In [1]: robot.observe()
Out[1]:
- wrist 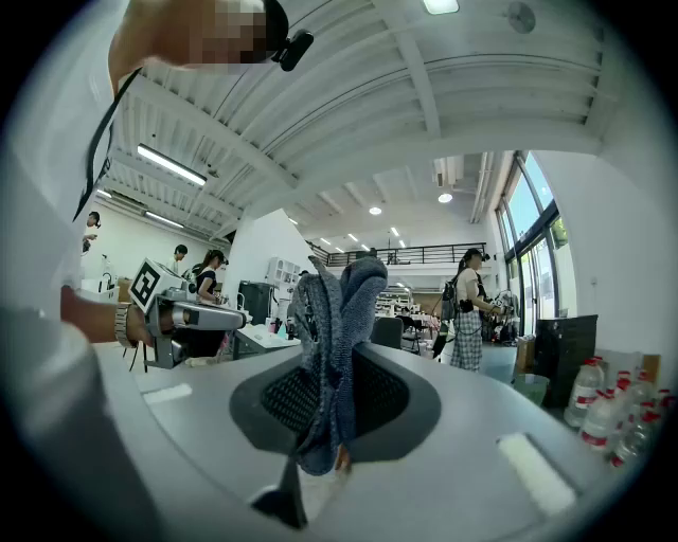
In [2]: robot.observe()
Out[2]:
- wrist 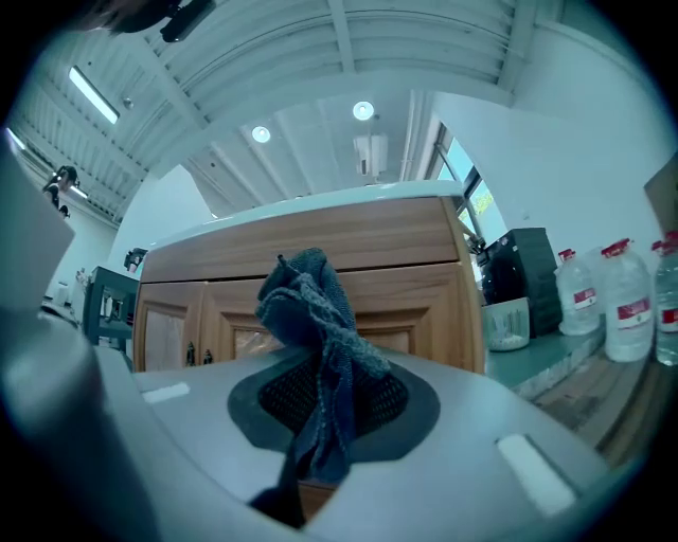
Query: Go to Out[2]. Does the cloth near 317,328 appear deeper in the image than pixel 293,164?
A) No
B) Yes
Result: A)
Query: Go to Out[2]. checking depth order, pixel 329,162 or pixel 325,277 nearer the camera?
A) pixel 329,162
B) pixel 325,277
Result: B)
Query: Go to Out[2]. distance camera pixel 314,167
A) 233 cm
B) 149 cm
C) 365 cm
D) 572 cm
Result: D)
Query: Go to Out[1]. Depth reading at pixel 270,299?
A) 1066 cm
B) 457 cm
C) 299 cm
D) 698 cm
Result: C)
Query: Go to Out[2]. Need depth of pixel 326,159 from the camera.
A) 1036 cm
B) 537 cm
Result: B)
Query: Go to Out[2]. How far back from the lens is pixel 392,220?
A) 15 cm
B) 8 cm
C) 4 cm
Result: A)
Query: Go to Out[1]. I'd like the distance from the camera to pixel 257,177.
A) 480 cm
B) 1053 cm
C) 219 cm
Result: C)
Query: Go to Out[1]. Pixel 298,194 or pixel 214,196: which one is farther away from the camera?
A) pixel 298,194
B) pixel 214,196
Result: B)
